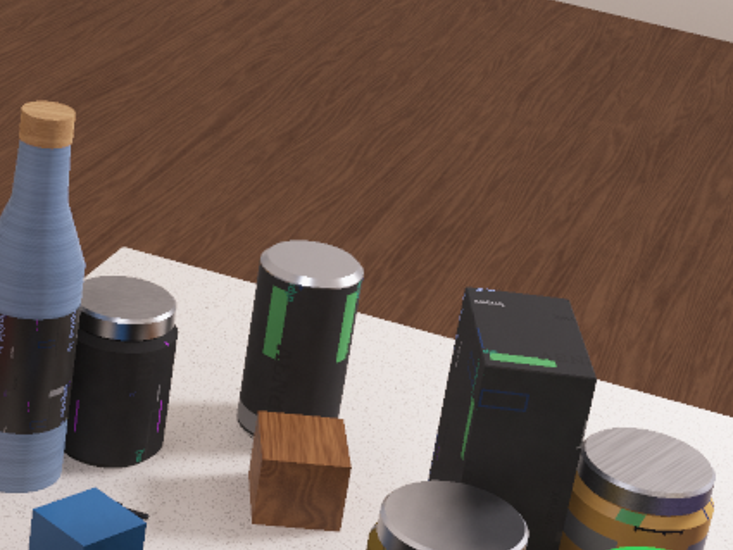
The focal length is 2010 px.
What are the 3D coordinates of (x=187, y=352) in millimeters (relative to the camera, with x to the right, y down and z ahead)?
(-124, 54, 1393)

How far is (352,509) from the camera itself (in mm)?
1235

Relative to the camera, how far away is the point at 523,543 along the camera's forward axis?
3.320ft

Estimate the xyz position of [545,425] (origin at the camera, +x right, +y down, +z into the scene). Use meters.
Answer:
(0.094, 0.079, 1.055)

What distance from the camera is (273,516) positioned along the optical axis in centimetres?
119.9

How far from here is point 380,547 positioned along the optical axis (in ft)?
3.334

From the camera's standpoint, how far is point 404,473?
128.6 cm

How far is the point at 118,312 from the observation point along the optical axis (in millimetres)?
1197

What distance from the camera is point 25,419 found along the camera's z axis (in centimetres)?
117.0

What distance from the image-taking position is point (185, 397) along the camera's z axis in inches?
52.46

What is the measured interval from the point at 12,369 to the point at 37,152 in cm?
13.0

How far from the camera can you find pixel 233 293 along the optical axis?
149.3 cm

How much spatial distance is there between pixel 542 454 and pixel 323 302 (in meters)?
0.231

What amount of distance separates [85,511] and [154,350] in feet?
0.452

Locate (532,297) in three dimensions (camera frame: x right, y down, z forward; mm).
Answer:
(93, 13, 1128)
